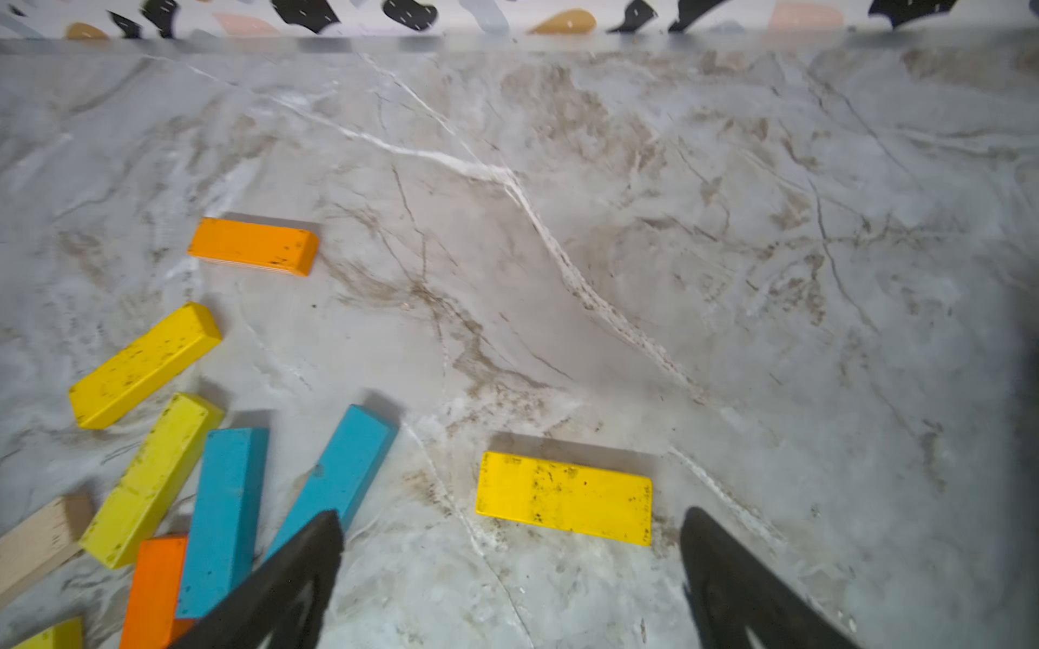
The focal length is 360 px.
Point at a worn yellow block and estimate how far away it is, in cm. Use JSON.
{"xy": [124, 523], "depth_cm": 21.2}
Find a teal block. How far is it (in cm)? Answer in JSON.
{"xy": [222, 537], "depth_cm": 20.4}
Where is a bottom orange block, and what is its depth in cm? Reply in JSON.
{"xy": [164, 571], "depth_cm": 20.3}
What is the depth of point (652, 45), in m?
0.296
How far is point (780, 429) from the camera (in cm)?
20.1
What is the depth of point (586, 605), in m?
0.186
